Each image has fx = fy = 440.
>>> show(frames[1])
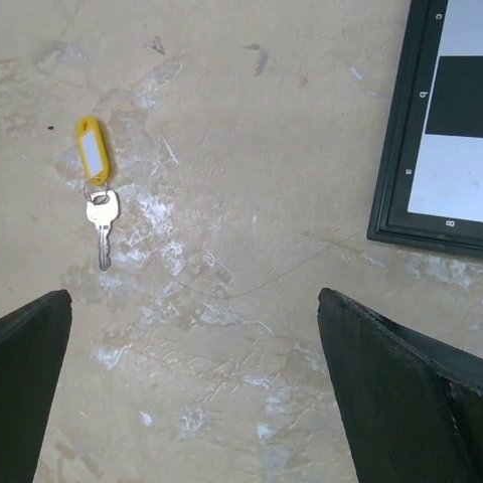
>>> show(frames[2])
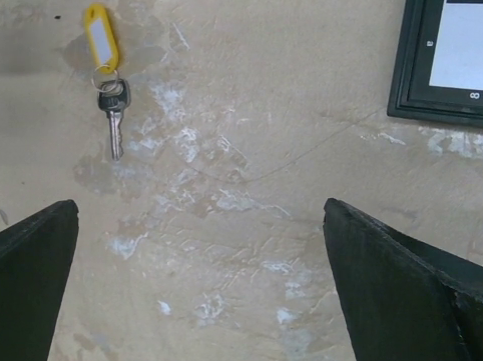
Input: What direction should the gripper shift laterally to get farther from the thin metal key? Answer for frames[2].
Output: Right.
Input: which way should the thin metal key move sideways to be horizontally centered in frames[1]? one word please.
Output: Right.
